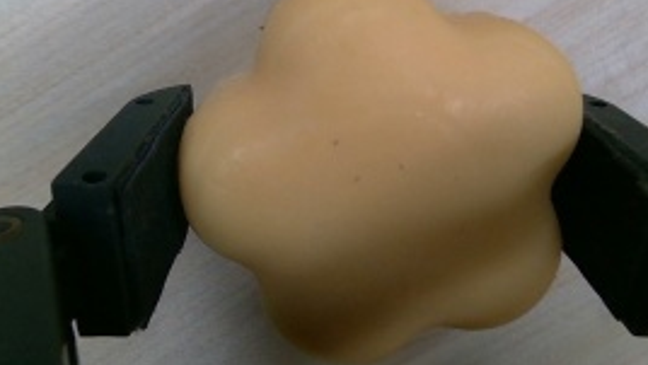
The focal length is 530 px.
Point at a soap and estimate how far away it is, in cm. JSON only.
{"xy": [375, 151], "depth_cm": 7.4}
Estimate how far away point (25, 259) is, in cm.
6.2
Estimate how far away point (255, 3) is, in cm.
11.0
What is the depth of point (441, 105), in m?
0.074
